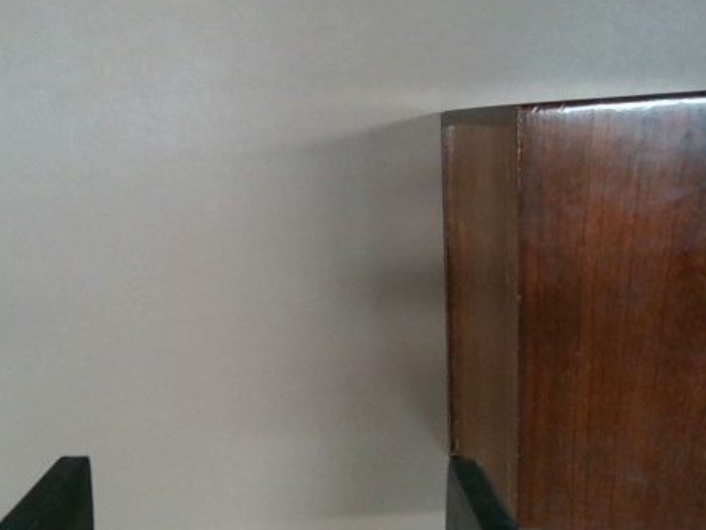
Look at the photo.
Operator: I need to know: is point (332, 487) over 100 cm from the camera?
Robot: no
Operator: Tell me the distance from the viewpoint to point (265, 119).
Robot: 54.5 cm
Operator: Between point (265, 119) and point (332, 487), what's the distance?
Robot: 37.8 cm
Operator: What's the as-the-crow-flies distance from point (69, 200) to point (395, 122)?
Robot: 31.2 cm
